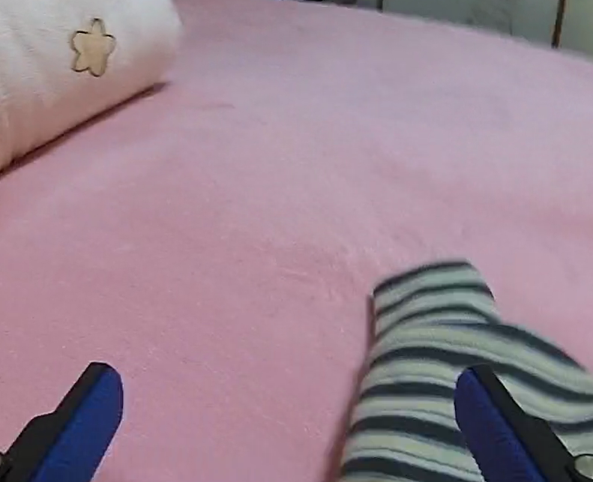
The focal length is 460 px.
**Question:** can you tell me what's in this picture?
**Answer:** a gripper with blue and black fingers is over a pink bed with a striped cloth item on it and a pale, puffy pillow-like thing with a flower shape in the corner.

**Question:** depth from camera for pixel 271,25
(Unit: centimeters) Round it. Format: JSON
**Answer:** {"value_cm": 94}

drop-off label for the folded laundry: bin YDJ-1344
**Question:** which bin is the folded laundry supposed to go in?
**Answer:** the folded laundry should go in bin YDJ-1344.

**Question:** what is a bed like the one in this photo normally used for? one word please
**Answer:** sleeping

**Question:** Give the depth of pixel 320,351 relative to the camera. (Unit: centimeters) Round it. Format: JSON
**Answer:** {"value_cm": 26}

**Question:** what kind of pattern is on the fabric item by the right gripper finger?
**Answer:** dark and light stripes

